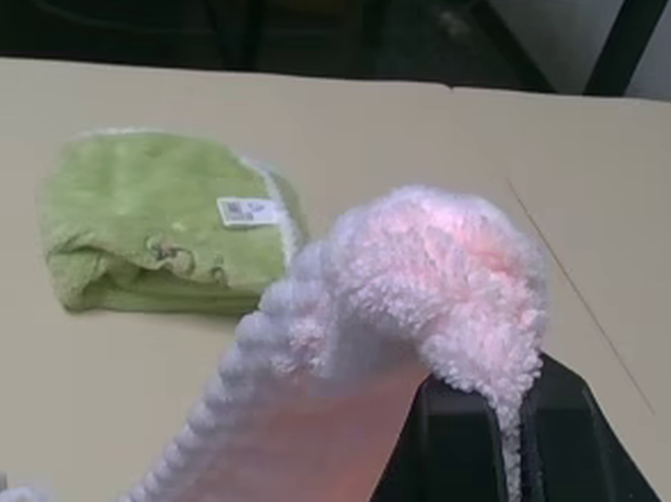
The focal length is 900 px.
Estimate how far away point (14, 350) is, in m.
0.46
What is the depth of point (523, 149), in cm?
77.2
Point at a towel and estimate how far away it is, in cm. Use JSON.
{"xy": [158, 222], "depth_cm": 50.5}
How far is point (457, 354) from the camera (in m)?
0.12
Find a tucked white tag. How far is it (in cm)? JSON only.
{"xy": [240, 211], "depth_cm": 53.5}
